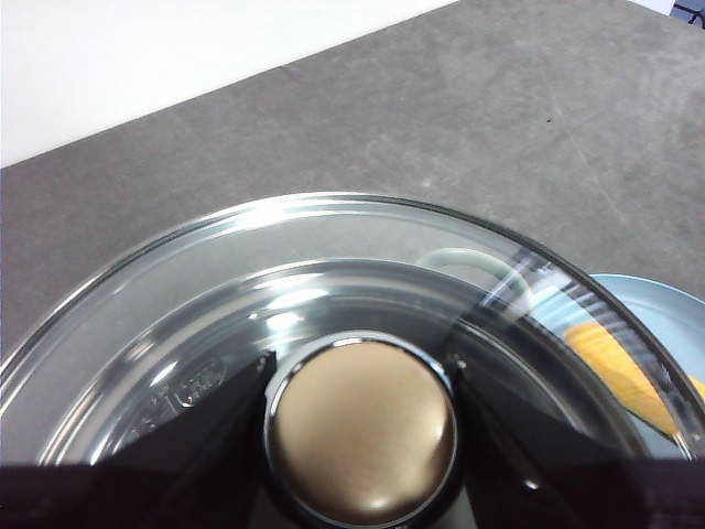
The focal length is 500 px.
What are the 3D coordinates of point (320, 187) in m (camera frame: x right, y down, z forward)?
(-0.041, -0.078, 0.500)

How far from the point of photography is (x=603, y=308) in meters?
0.163

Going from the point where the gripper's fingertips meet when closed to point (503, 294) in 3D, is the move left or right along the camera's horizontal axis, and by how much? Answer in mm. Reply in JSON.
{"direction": "right", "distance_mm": 49}

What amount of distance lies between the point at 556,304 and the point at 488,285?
2.3 cm

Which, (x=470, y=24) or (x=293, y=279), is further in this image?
(x=470, y=24)

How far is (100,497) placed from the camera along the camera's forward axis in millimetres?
56

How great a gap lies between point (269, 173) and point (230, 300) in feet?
1.188

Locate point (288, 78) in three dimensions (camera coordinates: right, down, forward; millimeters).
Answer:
(-91, -235, 630)

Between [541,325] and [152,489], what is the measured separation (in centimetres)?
12.9

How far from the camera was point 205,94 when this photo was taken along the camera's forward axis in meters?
0.608

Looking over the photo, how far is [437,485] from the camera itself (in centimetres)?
9.4

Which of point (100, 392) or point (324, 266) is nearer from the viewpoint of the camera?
point (100, 392)

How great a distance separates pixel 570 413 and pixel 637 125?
0.526 m

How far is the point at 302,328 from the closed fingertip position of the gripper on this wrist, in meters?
0.043

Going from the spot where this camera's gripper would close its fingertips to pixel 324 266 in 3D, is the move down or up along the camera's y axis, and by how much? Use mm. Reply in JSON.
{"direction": "up", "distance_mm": 27}

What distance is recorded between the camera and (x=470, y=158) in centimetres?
53.0

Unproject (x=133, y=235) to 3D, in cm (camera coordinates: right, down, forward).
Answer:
(-20.7, -2.7, 45.7)

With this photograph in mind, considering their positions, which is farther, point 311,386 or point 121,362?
point 121,362

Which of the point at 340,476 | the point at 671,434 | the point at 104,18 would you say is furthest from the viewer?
the point at 104,18

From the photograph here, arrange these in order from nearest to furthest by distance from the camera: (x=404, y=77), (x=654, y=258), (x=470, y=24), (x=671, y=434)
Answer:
(x=671, y=434), (x=654, y=258), (x=404, y=77), (x=470, y=24)

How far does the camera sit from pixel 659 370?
0.150 metres

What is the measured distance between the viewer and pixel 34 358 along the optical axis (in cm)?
15.0

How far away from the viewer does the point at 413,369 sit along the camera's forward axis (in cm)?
10.4

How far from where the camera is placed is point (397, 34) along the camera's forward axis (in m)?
0.705

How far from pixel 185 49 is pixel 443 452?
0.588 m

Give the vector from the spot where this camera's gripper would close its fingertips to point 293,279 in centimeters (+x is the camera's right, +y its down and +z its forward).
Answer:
(-2.3, -2.2, 4.2)

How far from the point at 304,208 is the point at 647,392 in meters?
0.127
